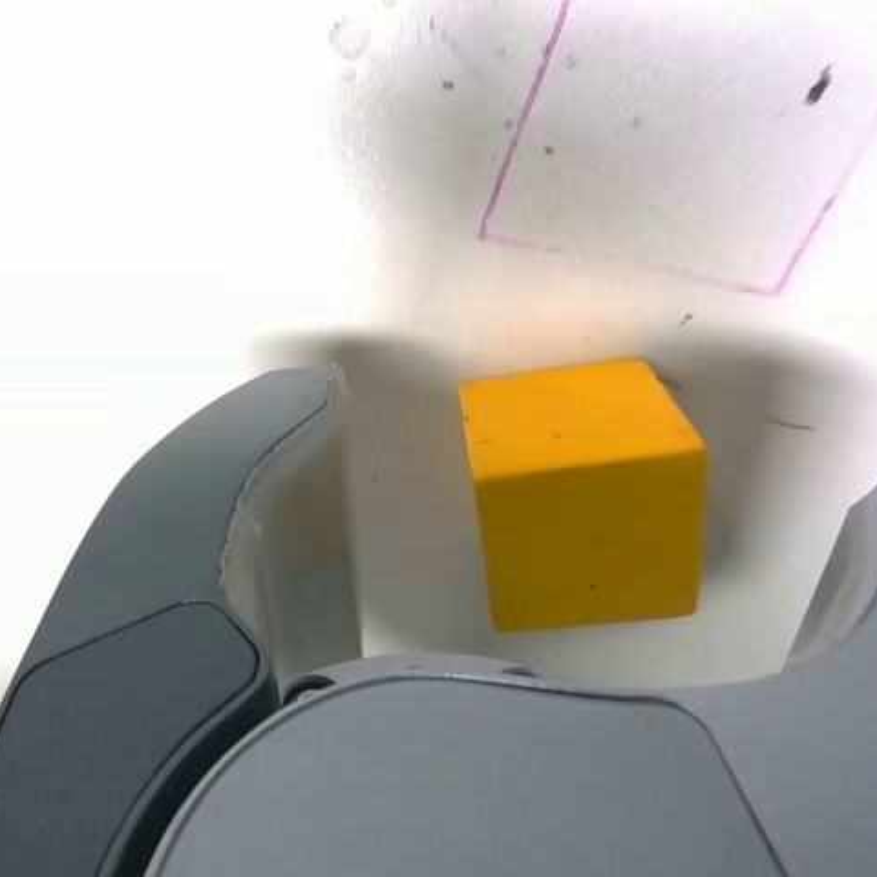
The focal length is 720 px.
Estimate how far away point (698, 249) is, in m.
0.142
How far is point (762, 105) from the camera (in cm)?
12.8
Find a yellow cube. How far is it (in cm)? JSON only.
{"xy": [587, 455], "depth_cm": 12.7}
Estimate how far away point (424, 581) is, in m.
0.192
